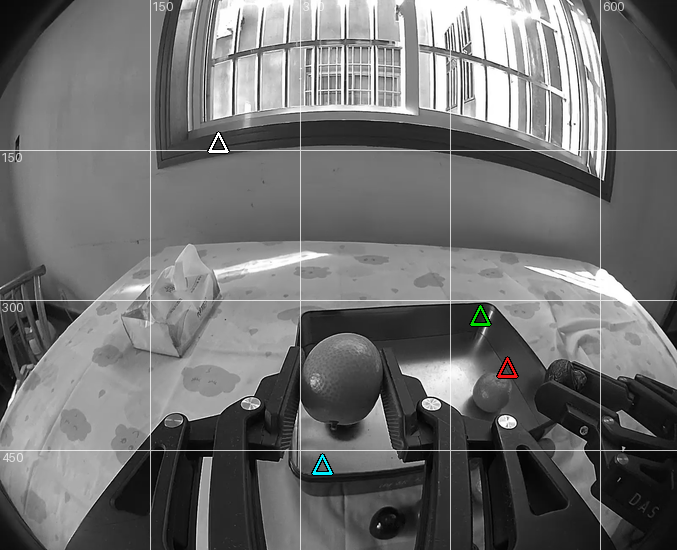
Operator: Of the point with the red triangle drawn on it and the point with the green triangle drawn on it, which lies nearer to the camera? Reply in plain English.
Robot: The nearer one is the point with the red triangle drawn on it.
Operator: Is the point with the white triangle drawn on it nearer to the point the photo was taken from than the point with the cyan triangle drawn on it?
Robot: no
